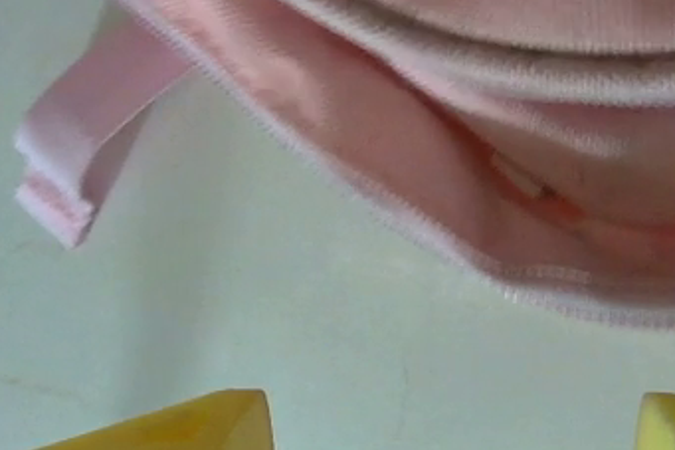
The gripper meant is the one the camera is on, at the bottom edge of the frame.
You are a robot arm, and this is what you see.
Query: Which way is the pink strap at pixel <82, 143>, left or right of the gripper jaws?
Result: Left
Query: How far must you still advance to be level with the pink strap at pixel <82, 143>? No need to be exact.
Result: Roughly 13 cm
